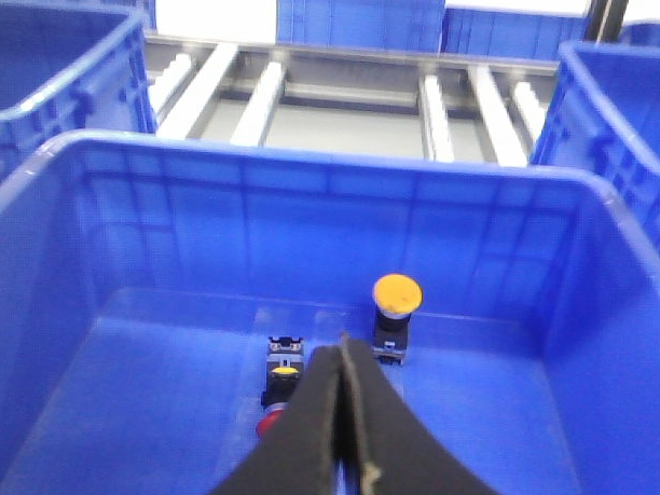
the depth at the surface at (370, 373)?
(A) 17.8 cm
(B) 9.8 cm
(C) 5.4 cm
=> (B)
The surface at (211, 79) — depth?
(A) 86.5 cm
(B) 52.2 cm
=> (A)
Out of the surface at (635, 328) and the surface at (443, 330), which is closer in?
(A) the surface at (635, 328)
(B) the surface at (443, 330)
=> (A)
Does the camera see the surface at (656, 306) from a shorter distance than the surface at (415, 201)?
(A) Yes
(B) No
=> (A)
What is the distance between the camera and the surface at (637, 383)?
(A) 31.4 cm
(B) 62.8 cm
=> (A)
